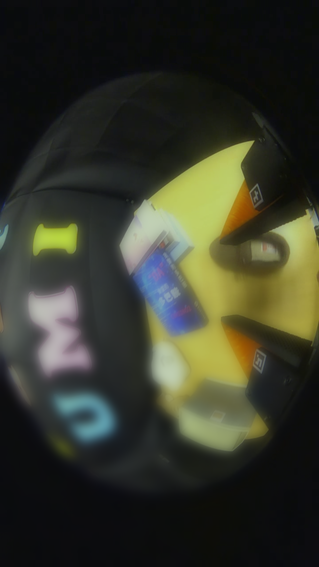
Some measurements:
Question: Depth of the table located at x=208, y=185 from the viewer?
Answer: 0.343 metres.

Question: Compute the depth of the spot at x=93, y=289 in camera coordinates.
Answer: 0.569 metres.

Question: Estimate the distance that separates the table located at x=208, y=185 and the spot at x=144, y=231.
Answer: 0.274 metres.

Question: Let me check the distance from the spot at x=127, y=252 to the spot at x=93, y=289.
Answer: 0.246 metres.

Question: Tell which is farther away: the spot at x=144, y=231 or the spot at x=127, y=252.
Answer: The spot at x=127, y=252.

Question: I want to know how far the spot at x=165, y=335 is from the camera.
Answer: 0.577 metres.

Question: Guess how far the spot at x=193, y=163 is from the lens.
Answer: 0.643 metres.

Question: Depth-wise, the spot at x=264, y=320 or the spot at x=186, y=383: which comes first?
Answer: The spot at x=264, y=320.

